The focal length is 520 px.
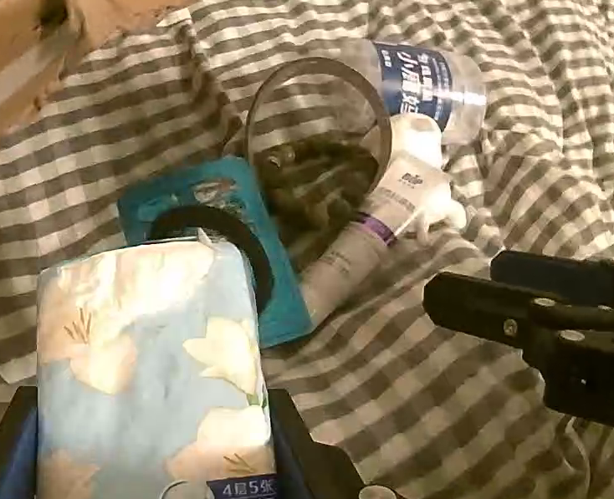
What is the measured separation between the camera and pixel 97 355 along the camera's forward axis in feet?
0.330

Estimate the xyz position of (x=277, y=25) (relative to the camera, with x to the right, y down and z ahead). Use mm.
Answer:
(-14, -161, 349)

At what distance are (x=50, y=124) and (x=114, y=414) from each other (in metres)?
0.203

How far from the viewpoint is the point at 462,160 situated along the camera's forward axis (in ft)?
1.135

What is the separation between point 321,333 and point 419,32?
10.82 inches

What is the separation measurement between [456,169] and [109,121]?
0.226 meters

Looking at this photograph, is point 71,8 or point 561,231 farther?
point 561,231

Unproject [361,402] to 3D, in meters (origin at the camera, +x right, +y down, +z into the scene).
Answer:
(0.023, 0.058, 0.195)

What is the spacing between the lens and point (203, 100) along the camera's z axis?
0.293 metres

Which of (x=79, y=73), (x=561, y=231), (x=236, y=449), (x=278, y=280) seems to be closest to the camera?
(x=236, y=449)

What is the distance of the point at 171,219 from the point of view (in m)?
0.237

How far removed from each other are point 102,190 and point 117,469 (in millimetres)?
185

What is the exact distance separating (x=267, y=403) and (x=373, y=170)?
189mm

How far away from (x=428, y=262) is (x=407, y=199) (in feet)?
0.110

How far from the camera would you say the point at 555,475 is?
0.631ft

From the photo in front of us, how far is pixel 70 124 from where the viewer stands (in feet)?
0.815

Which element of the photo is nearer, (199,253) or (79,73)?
(199,253)

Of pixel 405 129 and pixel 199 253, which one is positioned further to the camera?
pixel 405 129

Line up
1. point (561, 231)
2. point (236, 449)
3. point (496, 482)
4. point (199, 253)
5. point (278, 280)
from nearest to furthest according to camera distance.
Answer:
point (236, 449)
point (199, 253)
point (496, 482)
point (278, 280)
point (561, 231)

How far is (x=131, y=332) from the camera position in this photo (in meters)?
0.105

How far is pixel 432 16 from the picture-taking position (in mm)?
408

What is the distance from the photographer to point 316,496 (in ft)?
0.261

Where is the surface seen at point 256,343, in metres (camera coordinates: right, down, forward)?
(-0.011, 0.020, 0.111)
